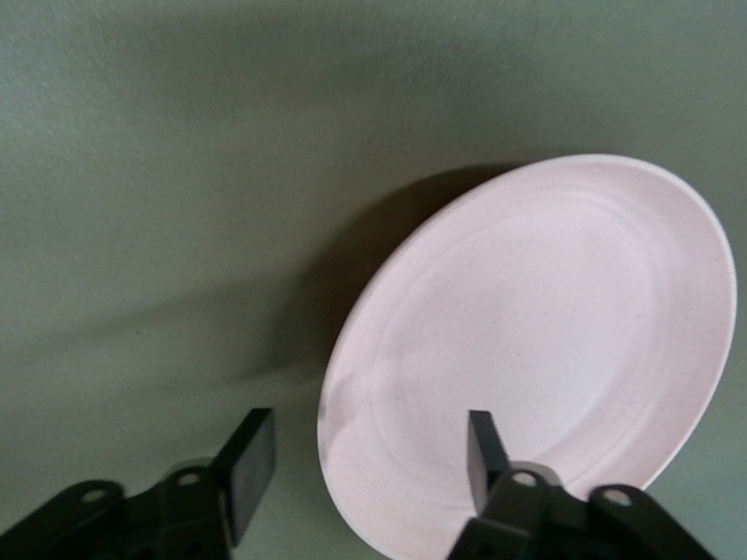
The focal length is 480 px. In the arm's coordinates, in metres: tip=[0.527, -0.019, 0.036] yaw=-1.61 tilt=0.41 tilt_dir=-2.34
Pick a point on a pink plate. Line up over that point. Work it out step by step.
Pink plate: at (562, 301)
Going straight down, the gripper lands at: (351, 403)
Offset right in the image ~ 0.102 m
Offset up in the image ~ 0.024 m
Image right, in the arm's axes = (cos(yaw), sin(yaw)) = (cos(-1.61), sin(-1.61)) = (-0.039, -0.999)
Image up, in the arm's axes = (-sin(yaw), cos(yaw)) = (0.999, -0.039)
Move = offset right * image right + offset up * image up = 0.102 * (-0.039, -0.999) + 0.024 * (0.999, -0.039) = (0.020, -0.103) m
Target = tip + move = (0.527, -0.019) + (0.020, -0.103) = (0.547, -0.122) m
Distance to move = sqrt(0.020**2 + (-0.103)**2) = 0.105 m
Lined up already (within 0.02 m)? 0.105 >= 0.02, so no
